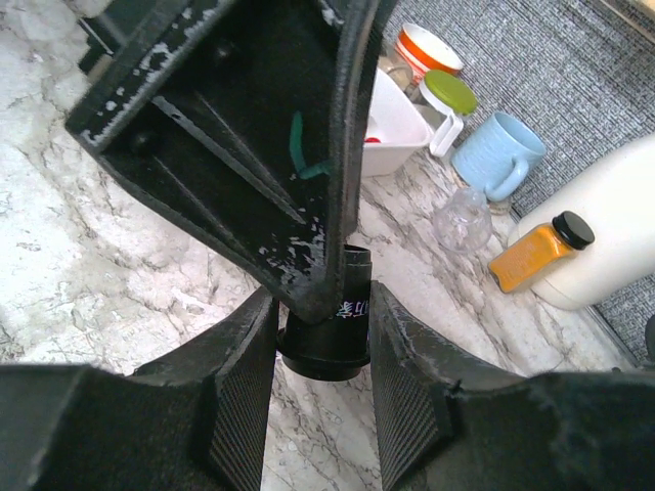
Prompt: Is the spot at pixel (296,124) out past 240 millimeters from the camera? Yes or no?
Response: no

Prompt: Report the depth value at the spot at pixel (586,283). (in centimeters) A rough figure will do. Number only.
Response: 46

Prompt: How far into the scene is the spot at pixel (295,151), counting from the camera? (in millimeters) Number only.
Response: 101

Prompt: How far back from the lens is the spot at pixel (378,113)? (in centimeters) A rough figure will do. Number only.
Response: 54

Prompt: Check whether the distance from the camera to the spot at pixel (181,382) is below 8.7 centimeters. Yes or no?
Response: yes

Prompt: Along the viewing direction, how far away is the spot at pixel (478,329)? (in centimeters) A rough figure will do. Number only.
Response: 42

